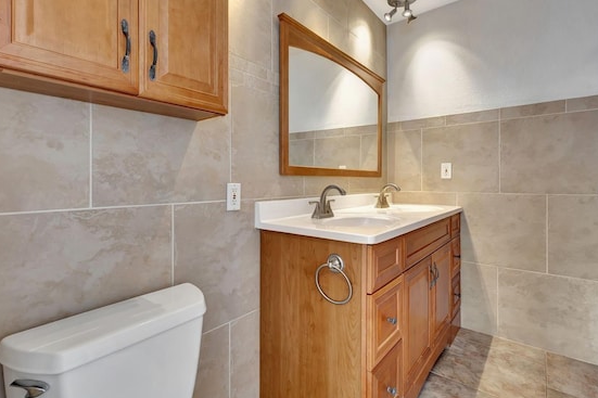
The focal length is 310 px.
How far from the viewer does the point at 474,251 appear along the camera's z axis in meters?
2.23

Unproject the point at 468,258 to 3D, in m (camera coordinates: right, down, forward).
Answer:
(1.21, 0.43, 2.25)

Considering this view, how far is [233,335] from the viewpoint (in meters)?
1.30

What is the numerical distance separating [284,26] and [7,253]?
1373mm

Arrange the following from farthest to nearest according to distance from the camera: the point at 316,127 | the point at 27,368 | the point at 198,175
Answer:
1. the point at 316,127
2. the point at 198,175
3. the point at 27,368

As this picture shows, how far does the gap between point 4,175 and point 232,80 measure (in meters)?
0.82

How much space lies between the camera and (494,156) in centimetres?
214

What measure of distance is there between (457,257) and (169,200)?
1977 millimetres

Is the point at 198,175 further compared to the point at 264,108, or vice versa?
the point at 264,108

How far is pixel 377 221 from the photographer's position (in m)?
1.55

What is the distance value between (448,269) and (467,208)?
20.8 inches

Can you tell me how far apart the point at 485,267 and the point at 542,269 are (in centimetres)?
31

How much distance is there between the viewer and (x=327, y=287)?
118cm

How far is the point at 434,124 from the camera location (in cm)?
237

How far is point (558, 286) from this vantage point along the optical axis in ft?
6.42

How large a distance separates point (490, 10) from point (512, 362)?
2.28 meters

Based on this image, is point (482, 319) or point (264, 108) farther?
point (482, 319)

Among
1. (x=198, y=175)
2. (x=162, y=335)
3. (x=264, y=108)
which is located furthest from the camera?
(x=264, y=108)

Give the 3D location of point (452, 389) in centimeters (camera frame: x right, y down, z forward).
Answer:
(80, 100, 165)

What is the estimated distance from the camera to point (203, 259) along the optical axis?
1174 mm

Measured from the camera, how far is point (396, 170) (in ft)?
8.37

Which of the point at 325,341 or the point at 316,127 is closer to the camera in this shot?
the point at 325,341

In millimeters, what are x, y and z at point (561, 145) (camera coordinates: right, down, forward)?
(1593, -324, 1921)
